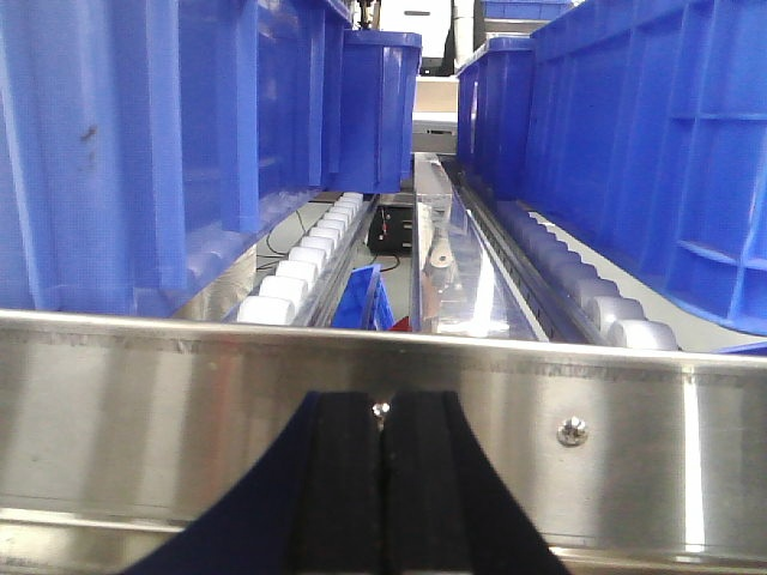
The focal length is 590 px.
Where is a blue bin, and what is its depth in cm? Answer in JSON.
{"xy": [381, 60], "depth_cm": 64.3}
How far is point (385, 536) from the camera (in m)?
0.073
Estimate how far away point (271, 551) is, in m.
0.067
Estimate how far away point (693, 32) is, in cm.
25.9
